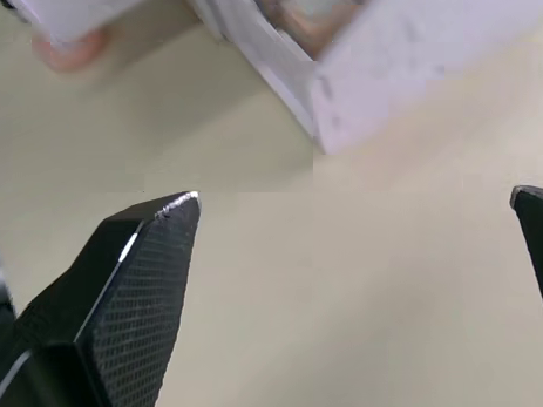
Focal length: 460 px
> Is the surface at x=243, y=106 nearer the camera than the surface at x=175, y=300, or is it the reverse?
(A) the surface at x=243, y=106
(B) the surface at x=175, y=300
(B) the surface at x=175, y=300
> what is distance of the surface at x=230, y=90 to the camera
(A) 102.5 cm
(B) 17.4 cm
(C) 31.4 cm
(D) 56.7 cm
(C) 31.4 cm
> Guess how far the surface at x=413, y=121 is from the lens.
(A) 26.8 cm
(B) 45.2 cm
(A) 26.8 cm
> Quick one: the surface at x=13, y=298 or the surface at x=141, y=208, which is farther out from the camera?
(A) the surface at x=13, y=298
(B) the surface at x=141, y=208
(A) the surface at x=13, y=298
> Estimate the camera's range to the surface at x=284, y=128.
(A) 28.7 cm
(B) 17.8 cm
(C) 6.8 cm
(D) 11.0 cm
(A) 28.7 cm
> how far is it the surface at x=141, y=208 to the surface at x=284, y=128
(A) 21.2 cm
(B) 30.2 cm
(A) 21.2 cm
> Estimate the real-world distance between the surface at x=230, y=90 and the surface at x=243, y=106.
1.8 cm
